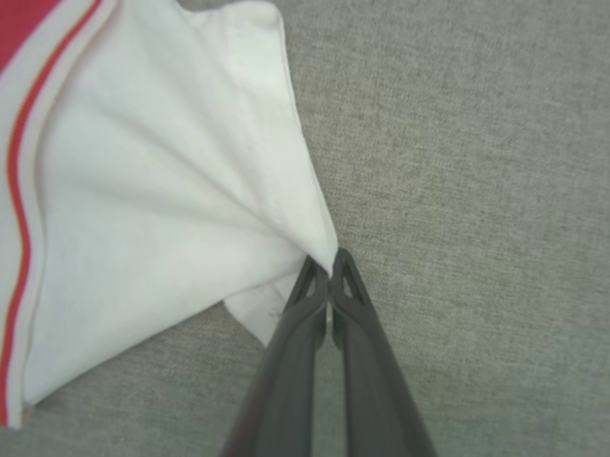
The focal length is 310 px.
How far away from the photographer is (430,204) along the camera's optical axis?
0.100 metres

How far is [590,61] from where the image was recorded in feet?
0.336

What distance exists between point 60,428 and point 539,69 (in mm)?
205

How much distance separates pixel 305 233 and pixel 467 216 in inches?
2.14

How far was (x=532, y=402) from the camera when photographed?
98 millimetres

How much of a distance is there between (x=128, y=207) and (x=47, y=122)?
3.7 cm

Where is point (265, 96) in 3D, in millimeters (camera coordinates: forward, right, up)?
(98, -12, 42)

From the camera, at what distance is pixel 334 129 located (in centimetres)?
10.1

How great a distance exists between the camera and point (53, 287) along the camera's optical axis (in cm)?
10.3

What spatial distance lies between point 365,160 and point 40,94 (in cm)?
10.5

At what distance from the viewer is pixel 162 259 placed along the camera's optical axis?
101mm

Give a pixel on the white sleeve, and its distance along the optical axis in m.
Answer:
(165, 190), 0.097 m

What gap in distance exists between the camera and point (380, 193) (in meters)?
0.101

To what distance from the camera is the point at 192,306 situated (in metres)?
0.102

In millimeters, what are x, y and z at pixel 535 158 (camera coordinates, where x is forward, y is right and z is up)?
(101, 78, 23)
